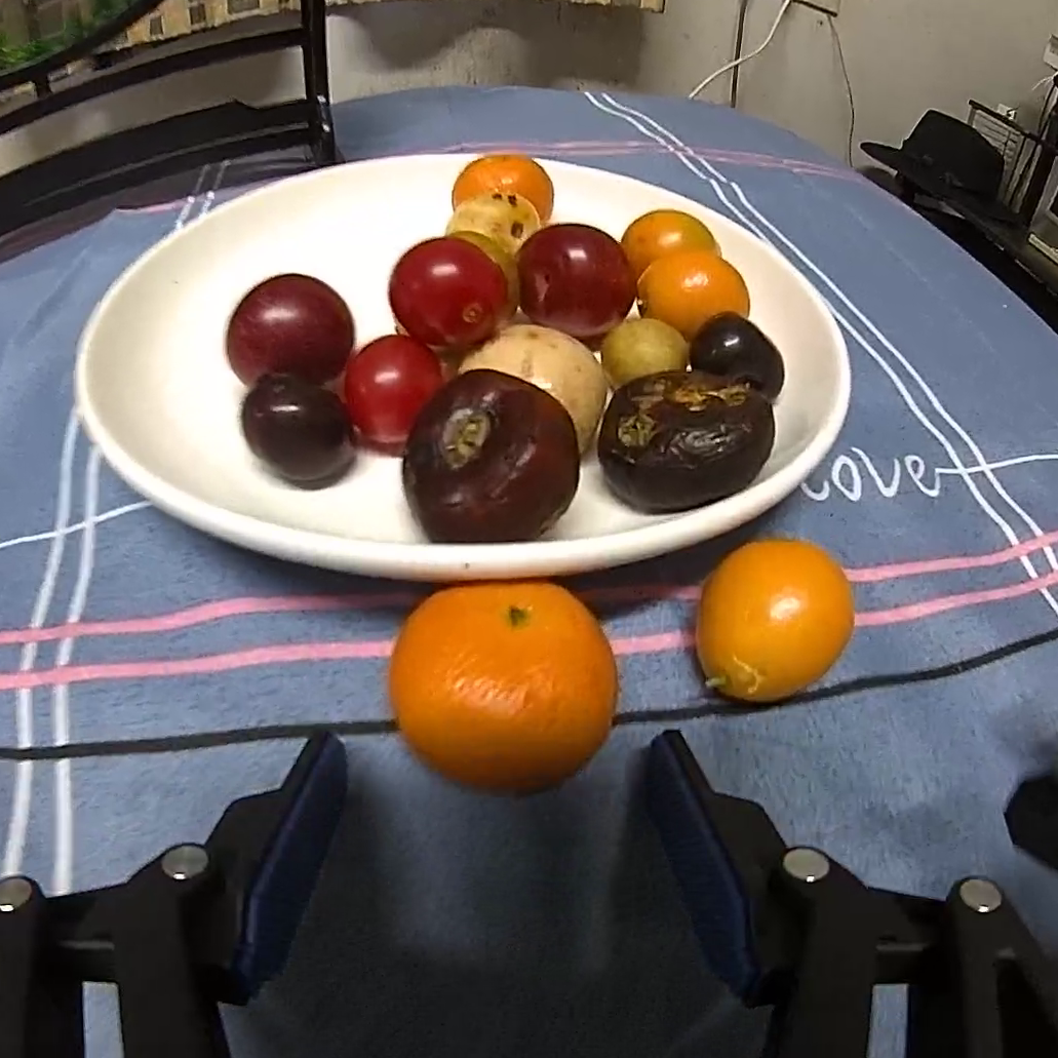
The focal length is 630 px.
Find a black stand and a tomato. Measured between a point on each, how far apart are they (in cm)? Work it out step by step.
Black stand: at (188, 147), depth ≈ 28.5 cm
Tomato: at (393, 374), depth ≈ 15.4 cm
Offset across the image ≈ 26.4 cm
Depth offset = 28.5 - 15.4 = 13.1 cm
Straight-line distance = √(offset across the image² + depth offset²) = √(26.4² + 13.1²) = 29.5 cm
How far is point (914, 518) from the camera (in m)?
0.17
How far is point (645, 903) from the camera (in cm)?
11.2
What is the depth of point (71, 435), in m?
0.18
